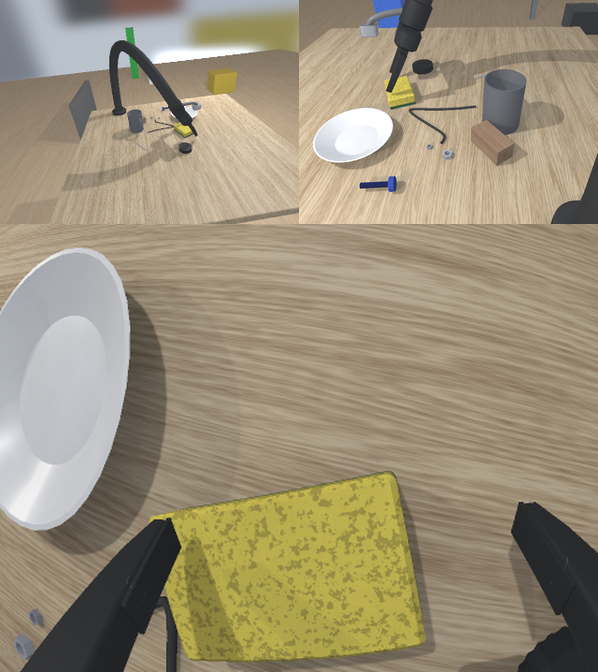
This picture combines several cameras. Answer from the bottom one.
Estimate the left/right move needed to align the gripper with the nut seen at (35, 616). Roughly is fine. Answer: Left: 20 cm.
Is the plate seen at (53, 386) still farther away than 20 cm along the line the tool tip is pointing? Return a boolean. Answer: False
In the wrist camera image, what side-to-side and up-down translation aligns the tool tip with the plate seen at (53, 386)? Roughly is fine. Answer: Left: 16 cm; up: 3 cm.
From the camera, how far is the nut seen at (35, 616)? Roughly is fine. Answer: Around 16 cm.
